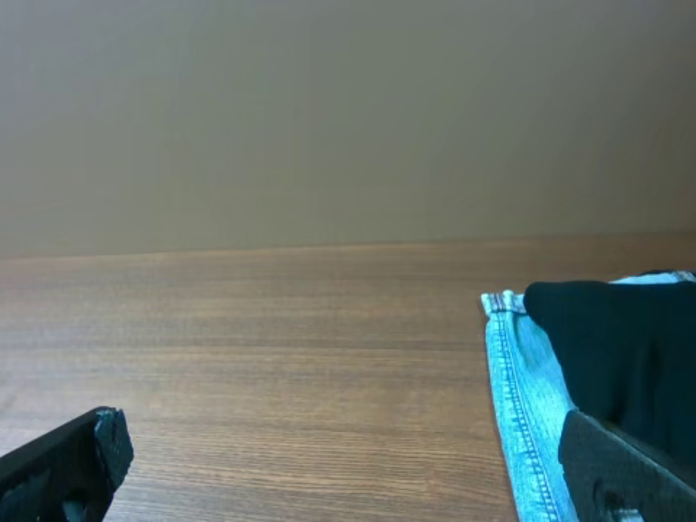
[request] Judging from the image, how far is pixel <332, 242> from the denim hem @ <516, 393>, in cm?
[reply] 34.4 centimeters
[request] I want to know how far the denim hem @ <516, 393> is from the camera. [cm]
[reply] 34.8 centimeters
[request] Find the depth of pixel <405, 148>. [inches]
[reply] 22.1 inches
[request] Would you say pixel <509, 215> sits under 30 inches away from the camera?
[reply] yep
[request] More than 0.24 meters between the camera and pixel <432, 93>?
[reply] yep
